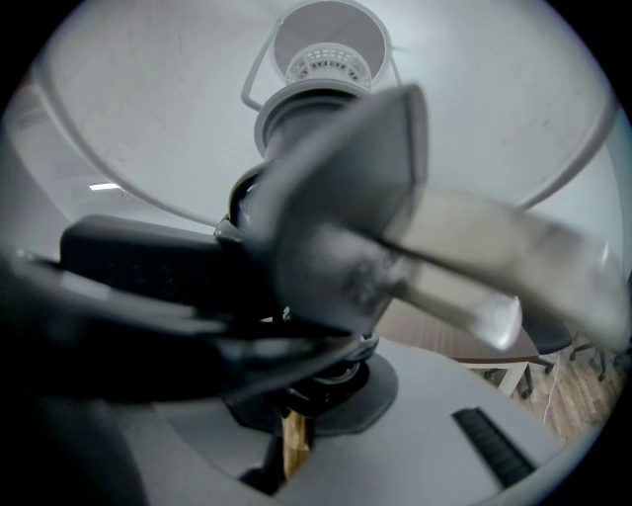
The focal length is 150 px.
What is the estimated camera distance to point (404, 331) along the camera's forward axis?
1.953ft
